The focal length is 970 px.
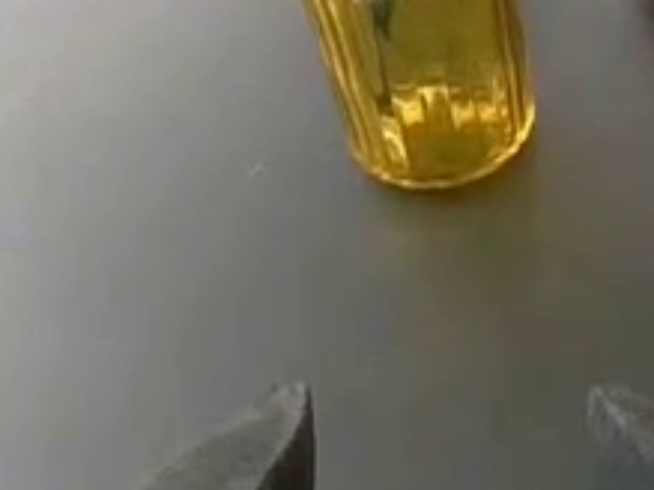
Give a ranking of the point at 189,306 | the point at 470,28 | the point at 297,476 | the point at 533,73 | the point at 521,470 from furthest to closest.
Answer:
the point at 533,73 > the point at 189,306 > the point at 470,28 > the point at 521,470 > the point at 297,476

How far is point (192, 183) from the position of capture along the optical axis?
0.334 m

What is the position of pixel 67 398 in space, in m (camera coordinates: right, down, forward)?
(-0.075, 0.045, 0.284)

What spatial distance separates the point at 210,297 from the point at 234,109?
8.8cm

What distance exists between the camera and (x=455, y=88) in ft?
0.904

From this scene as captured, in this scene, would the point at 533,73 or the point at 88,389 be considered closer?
the point at 88,389

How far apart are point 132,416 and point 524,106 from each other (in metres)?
0.149

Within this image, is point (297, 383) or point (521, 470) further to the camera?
point (297, 383)

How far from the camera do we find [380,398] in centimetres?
25.6

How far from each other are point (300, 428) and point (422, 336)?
0.581 feet

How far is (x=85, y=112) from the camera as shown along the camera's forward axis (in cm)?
37.9

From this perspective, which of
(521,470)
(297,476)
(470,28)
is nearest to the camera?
(297,476)

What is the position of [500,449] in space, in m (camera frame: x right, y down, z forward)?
(0.043, 0.050, 0.236)

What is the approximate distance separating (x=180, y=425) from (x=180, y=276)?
0.055 metres

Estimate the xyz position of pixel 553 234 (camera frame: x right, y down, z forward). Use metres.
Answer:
(0.066, -0.003, 0.277)

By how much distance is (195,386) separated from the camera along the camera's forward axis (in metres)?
0.274

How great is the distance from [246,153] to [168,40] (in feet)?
0.285

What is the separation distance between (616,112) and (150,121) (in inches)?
6.61

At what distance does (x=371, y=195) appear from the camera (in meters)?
0.306

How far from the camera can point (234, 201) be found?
1.058 ft

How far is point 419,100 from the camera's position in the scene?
10.91 inches

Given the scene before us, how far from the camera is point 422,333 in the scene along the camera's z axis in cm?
26.6

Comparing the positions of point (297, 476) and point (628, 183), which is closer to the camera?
point (297, 476)
